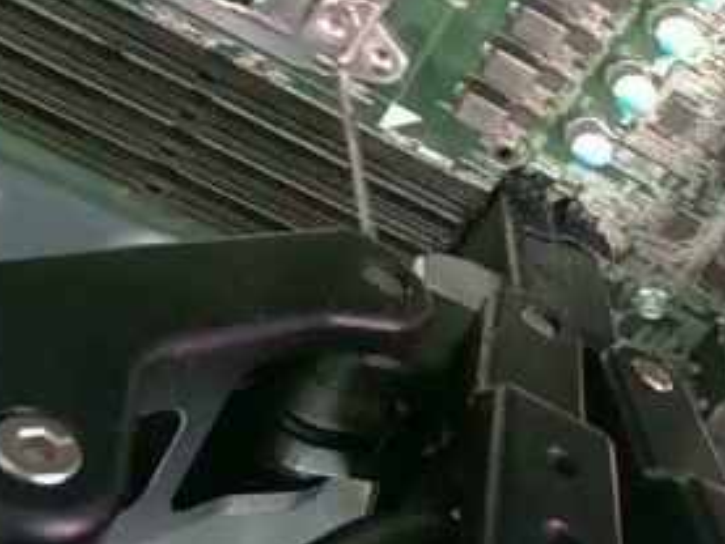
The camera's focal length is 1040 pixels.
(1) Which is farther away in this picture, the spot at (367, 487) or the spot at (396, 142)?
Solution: The farther one is the spot at (396, 142).
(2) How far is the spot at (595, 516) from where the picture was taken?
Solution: Approximately 8.4cm.
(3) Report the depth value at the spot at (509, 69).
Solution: Estimated at 20.2cm.
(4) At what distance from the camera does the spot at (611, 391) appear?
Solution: The depth is 11.6cm.
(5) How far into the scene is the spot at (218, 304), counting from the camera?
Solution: Maybe 9.4cm.
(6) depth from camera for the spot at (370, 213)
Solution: It's about 23.0cm away.
